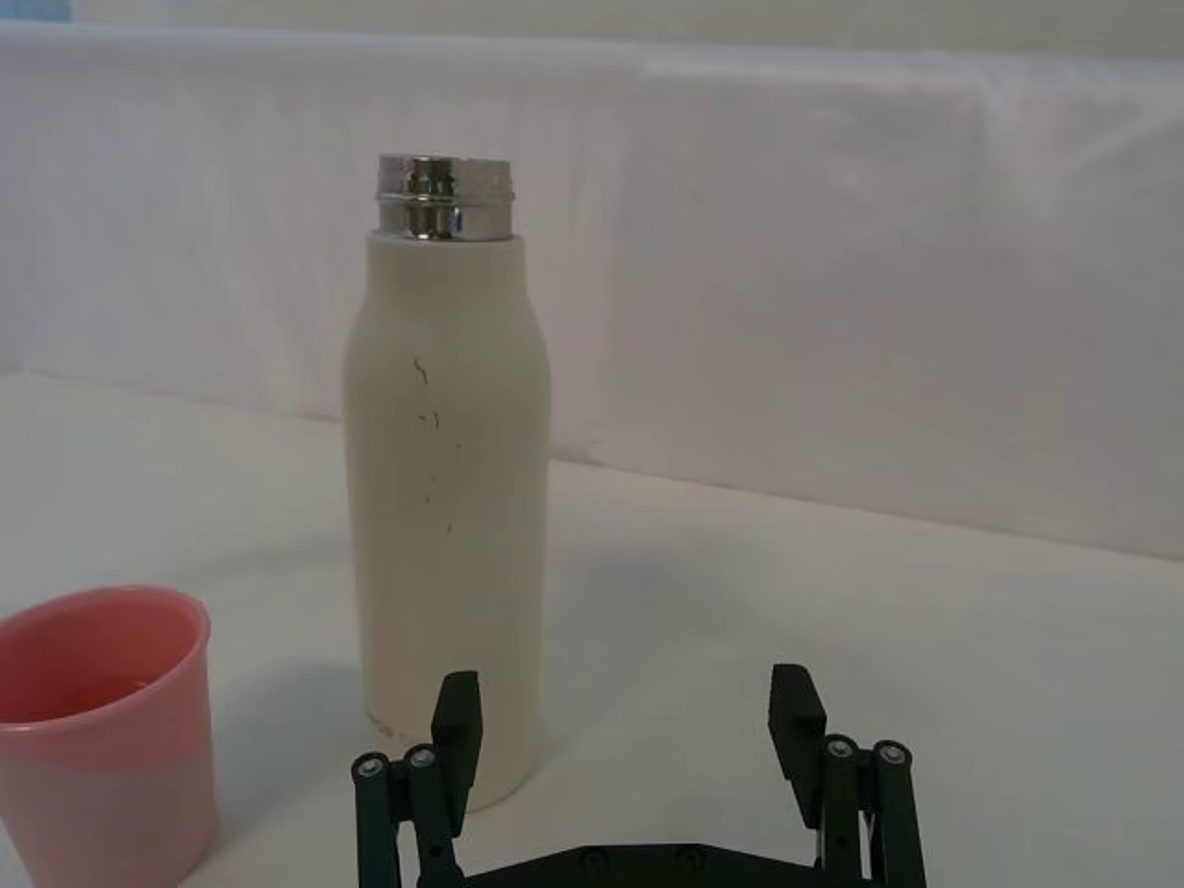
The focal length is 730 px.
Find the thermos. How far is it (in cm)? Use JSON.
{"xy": [448, 502], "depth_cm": 22.0}
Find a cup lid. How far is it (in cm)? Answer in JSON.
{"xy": [100, 731], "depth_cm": 19.6}
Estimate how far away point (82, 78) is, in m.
0.559
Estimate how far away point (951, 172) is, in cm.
43.5
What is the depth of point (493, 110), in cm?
48.9
